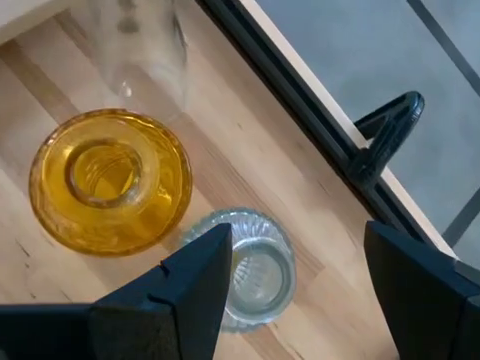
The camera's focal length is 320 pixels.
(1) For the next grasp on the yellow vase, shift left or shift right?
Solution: left
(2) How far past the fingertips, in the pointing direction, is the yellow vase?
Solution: 3.8 cm
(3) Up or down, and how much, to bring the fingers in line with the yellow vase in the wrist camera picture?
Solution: 0.8 cm up
